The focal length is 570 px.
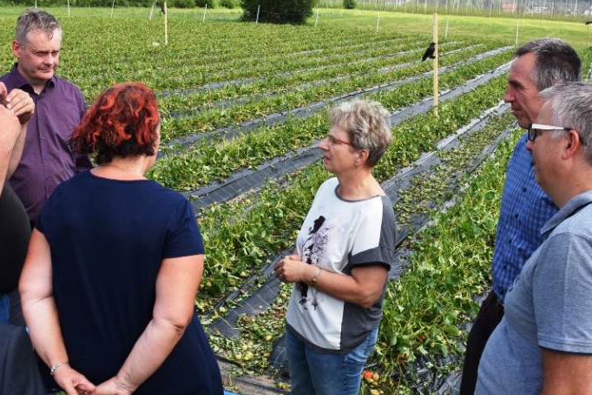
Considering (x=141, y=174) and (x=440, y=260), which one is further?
(x=440, y=260)

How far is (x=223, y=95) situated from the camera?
1358 centimetres

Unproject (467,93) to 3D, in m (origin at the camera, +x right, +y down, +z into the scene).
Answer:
(4.71, -2.86, 15.62)

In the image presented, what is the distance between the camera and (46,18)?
11.8ft

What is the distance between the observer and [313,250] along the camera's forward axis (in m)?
2.78

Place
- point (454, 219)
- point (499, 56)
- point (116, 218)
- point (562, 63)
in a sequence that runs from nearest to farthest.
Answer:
point (116, 218) < point (562, 63) < point (454, 219) < point (499, 56)

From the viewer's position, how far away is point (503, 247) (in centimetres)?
278

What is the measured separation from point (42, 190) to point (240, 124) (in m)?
7.95

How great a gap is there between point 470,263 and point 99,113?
4.28 meters

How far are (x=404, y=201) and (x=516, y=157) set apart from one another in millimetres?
4833

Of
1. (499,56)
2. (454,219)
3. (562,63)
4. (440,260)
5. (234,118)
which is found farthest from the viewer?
(499,56)

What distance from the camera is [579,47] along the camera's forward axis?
3531 centimetres

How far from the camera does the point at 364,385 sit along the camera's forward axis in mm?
4079

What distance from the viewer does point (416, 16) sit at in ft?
182

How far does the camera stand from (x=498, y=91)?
16214 millimetres

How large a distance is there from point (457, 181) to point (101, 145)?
7.12 m

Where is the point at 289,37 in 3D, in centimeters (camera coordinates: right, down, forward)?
(-34, -850, 3024)

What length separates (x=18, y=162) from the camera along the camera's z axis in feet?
10.6

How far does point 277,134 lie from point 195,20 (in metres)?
33.4

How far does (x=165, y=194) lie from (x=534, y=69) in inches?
73.1

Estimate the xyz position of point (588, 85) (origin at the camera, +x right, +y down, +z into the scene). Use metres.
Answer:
(0.94, -0.36, 1.83)

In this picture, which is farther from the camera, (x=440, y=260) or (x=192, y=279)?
(x=440, y=260)

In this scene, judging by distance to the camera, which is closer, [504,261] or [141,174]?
[141,174]
